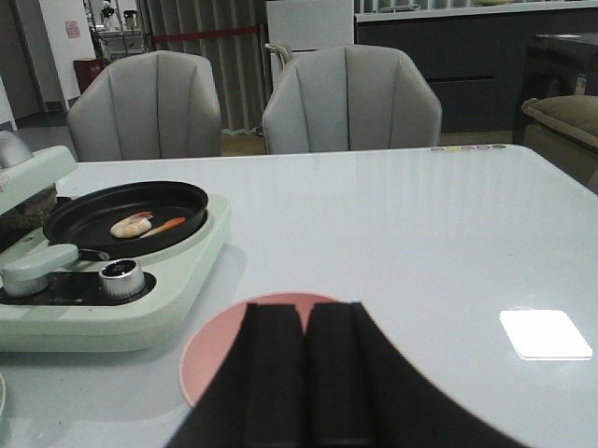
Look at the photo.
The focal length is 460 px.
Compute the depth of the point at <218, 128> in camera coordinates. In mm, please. 1364 millimeters.
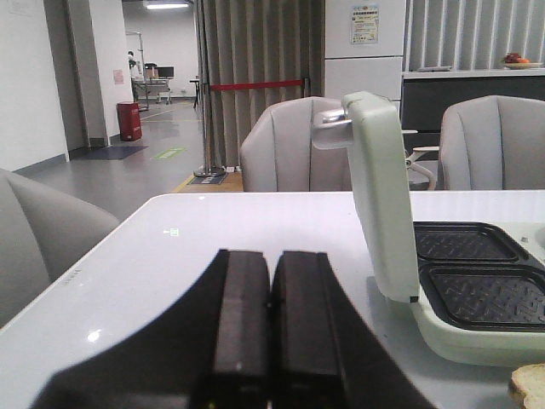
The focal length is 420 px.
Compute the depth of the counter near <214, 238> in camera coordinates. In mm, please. 712 millimeters.
